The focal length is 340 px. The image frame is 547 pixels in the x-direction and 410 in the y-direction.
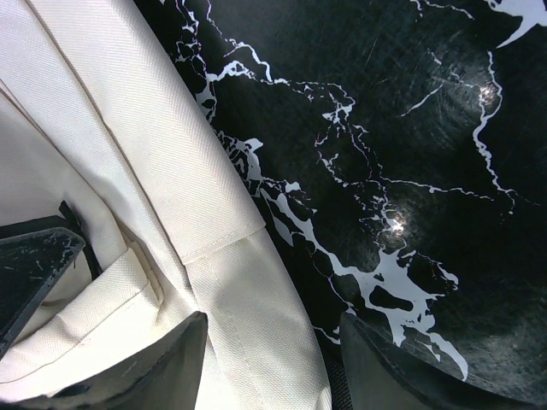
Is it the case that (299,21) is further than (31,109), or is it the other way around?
(31,109)

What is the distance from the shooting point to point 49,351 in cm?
17.9

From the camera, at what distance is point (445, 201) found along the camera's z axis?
4.22 inches

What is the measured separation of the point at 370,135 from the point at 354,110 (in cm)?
1.0

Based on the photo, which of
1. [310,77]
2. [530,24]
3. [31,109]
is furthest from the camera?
[31,109]

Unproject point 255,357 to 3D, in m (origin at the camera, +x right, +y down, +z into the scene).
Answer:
(-0.010, 0.066, 0.147)

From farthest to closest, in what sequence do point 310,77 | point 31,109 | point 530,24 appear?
point 31,109 > point 310,77 > point 530,24

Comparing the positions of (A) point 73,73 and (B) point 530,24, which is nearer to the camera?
(B) point 530,24

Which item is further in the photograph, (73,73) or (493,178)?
(73,73)

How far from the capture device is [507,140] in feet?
0.30

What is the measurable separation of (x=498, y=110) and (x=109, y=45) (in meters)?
0.15

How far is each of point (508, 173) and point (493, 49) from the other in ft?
0.11

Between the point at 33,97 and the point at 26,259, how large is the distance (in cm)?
8.8

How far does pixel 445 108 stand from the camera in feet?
0.32

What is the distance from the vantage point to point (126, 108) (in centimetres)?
15.4

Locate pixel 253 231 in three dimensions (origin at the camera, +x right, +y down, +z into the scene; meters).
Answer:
(-0.010, 0.010, 0.144)

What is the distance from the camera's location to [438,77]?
0.10m

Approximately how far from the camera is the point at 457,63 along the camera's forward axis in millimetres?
93

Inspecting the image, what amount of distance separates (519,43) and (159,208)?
149mm

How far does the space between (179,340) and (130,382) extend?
0.03 metres

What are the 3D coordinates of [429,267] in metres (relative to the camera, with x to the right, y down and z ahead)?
(0.054, 0.021, 0.118)

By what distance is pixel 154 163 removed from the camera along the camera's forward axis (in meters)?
0.16

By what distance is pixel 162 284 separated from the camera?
6.98 inches
